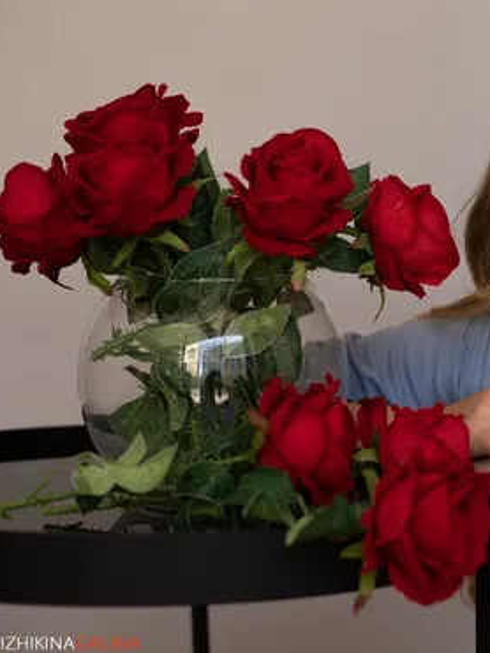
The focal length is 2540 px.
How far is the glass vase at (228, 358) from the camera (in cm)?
167.4
